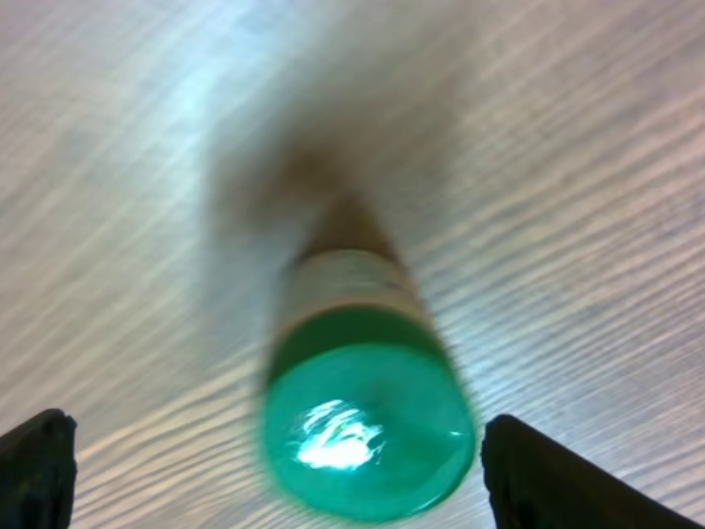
Does the hand's line of travel pass the bottle near (367, 420) at a distance of 5 centimetres or less?
=> yes
